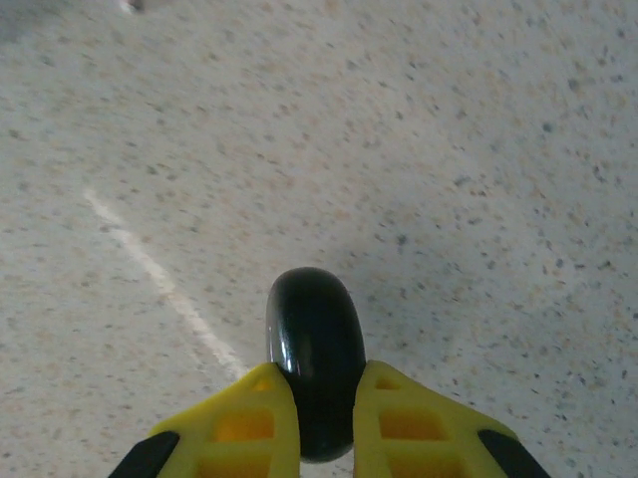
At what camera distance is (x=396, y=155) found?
15.3 cm

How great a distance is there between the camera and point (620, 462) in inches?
5.73

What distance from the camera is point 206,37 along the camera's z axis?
162 millimetres

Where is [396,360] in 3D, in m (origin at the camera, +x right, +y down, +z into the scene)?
(0.030, 0.047, 0.157)

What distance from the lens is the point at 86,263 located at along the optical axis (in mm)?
175

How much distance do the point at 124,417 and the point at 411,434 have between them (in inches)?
6.12

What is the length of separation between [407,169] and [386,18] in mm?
59

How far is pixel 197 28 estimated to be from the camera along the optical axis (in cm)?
16.2

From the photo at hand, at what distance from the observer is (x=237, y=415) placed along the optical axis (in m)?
0.070

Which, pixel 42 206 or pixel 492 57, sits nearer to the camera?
pixel 492 57

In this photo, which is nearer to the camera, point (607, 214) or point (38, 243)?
point (607, 214)

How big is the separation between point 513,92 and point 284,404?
0.138 meters

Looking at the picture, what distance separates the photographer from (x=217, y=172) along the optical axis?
16.4 cm

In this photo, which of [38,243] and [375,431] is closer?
[375,431]

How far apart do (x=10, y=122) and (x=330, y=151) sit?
15.0cm

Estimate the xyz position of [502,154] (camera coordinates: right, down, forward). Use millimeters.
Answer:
(69, -33, 147)

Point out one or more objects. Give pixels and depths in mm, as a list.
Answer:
- black puck (315, 349): 85 mm

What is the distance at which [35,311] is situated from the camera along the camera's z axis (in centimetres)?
18.1
